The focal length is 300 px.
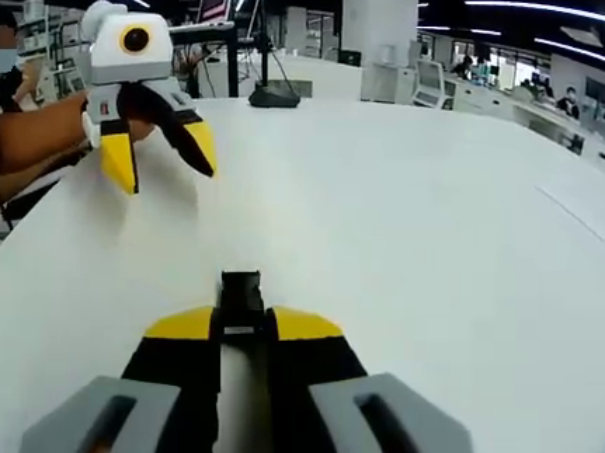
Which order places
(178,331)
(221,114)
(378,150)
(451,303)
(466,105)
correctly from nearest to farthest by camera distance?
(178,331), (451,303), (378,150), (221,114), (466,105)

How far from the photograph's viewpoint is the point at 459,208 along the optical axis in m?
0.256

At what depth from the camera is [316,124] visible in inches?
17.72

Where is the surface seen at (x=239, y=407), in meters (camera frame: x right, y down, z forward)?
(-0.021, 0.074, 0.102)

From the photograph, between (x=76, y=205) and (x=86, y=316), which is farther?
(x=76, y=205)

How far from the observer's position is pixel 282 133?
0.397 m

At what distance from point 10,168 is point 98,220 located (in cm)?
24.6

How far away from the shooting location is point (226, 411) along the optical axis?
0.099 meters

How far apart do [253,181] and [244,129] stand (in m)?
0.172

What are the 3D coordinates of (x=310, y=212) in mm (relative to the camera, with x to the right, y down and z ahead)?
(7, -11, 231)

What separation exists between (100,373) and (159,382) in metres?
0.066

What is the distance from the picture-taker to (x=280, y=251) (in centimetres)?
18.8

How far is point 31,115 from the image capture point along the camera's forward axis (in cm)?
24.0

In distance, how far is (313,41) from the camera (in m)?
5.269

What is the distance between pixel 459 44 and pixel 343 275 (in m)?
6.341

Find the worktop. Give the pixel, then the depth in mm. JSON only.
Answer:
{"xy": [428, 226], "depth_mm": 226}

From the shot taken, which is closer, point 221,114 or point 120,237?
point 120,237

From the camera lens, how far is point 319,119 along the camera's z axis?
47.8cm
